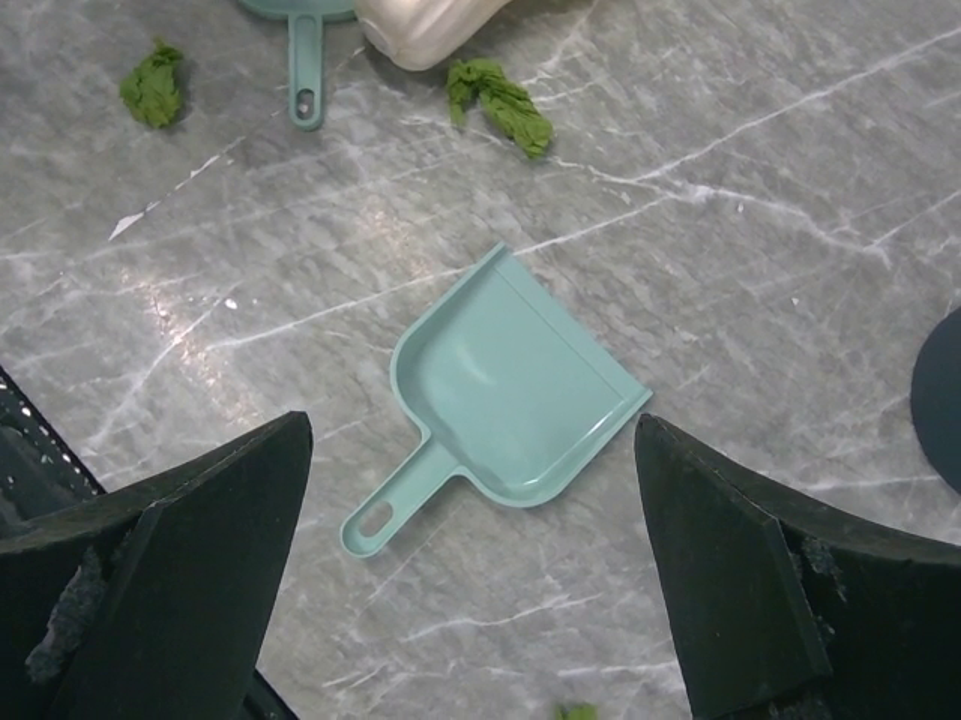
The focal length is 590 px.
> quick one: x, y, z of the handle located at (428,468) from the camera in mm? axes x right, y down, z forward.
(-39, 68, 362)
> Give me the position of the teal dustpan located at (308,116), taking the gripper's closed fingertip point as the reference, in mm along the camera axes (x right, y down, z forward).
(-120, -183, 252)
